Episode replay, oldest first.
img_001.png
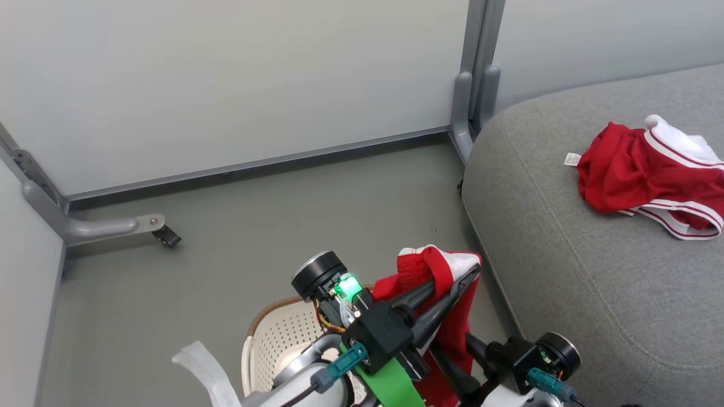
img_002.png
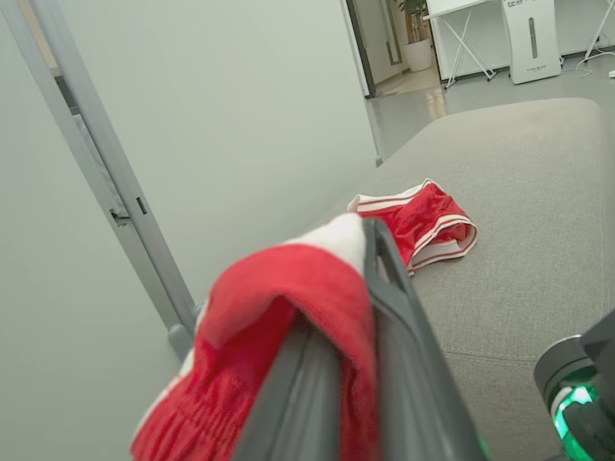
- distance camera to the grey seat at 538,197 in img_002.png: 59.9 centimeters.
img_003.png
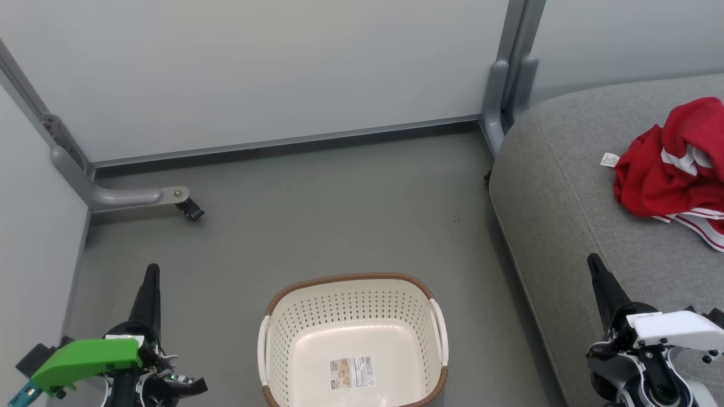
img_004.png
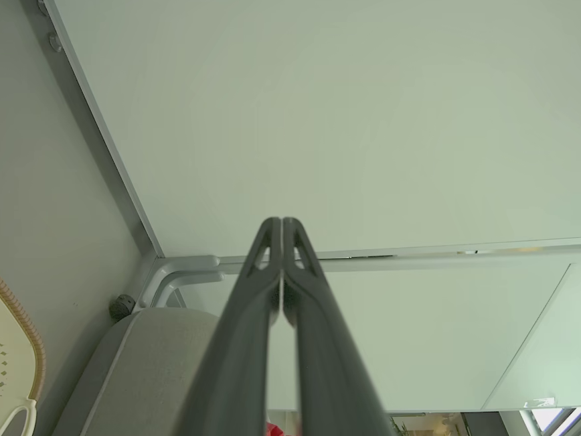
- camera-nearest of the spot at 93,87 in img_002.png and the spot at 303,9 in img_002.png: The spot at 93,87 in img_002.png.
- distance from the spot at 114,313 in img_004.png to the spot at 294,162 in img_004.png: 58.3 centimeters.
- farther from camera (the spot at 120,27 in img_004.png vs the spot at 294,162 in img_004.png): The spot at 294,162 in img_004.png.
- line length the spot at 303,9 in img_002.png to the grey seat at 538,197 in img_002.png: 92.5 centimeters.
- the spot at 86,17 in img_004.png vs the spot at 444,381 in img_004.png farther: The spot at 444,381 in img_004.png.
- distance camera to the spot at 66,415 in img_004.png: 55.9 centimeters.
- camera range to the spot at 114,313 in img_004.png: 79.4 centimeters.
